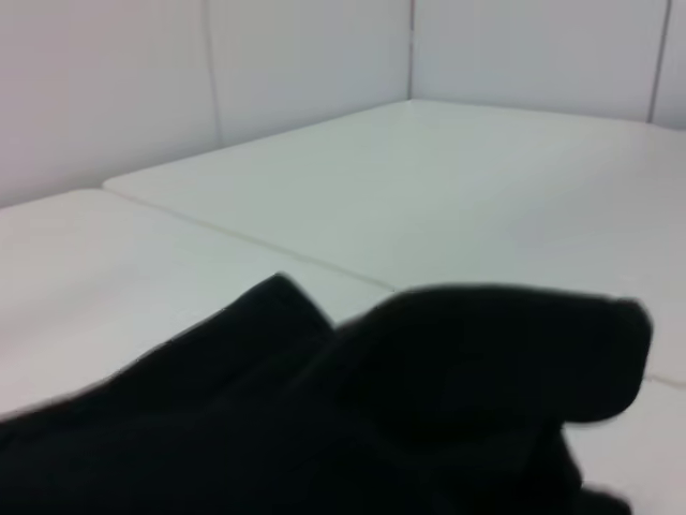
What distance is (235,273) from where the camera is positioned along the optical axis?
502mm

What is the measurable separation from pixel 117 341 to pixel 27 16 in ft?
1.448

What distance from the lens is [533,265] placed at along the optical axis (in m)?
0.490

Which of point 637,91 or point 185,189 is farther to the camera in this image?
point 637,91

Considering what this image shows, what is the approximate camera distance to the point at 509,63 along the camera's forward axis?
992 mm

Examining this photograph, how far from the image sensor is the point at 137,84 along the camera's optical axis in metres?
0.782

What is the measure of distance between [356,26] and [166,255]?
1.995 ft

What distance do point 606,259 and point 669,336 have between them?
4.55 inches

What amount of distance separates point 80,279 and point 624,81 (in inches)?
29.15

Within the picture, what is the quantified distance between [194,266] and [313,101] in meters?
0.533

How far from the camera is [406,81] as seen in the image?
1124mm

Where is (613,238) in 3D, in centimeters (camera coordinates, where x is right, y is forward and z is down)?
(21.4, 53.1, -1.6)

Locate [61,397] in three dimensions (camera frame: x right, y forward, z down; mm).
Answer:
(-157, 358, 76)

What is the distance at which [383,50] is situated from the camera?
3.488 feet

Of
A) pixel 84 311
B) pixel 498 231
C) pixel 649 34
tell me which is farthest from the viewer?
pixel 649 34

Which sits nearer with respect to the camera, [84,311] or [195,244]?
[84,311]

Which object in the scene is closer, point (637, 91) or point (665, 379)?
point (665, 379)

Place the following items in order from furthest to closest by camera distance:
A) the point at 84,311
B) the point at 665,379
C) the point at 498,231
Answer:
the point at 498,231
the point at 84,311
the point at 665,379

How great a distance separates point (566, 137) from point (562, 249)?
0.383m

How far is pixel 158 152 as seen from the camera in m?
0.826

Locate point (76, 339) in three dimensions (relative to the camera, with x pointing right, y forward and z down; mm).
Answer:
(-174, 418, 52)

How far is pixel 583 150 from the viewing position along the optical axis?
30.86 inches

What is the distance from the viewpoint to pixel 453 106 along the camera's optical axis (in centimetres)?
106.2
